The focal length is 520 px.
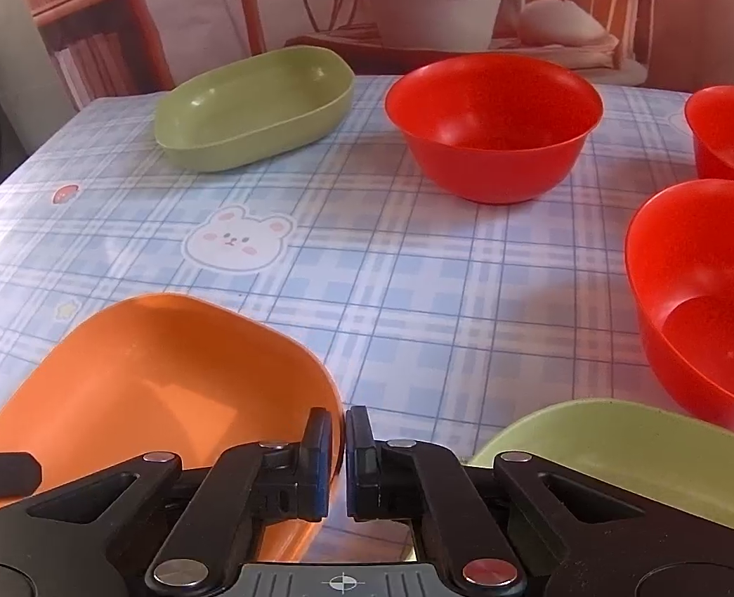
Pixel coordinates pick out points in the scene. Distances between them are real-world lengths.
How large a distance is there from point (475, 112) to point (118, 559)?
0.999ft

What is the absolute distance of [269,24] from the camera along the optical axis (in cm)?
50.8

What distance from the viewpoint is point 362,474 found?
0.320 ft

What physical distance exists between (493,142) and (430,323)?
0.140 m

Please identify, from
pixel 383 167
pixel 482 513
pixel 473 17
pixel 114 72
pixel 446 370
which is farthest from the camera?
pixel 114 72

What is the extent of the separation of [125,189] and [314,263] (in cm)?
18.7

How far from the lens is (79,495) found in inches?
2.77

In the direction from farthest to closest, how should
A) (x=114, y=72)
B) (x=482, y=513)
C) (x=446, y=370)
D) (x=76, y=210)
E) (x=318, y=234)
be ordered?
(x=114, y=72)
(x=76, y=210)
(x=318, y=234)
(x=446, y=370)
(x=482, y=513)

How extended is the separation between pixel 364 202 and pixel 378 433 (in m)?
0.145

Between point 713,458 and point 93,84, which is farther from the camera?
point 93,84

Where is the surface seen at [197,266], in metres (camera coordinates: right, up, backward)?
(-0.094, 0.018, -0.283)

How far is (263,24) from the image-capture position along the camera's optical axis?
50.8 centimetres

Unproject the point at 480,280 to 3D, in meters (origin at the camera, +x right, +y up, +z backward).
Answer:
(0.053, 0.008, -0.244)

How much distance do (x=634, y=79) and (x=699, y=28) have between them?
0.095 metres

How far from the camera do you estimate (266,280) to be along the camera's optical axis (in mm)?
267

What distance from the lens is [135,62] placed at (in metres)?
0.562

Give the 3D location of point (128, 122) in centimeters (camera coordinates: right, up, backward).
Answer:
(-22.7, 17.0, -44.9)

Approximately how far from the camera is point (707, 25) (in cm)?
38.7

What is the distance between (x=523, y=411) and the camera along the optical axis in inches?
7.68

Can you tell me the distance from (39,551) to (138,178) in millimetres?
356

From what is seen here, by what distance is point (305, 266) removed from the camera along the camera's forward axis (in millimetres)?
268

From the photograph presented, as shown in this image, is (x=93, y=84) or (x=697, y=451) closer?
(x=697, y=451)

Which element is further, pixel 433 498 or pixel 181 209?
pixel 181 209
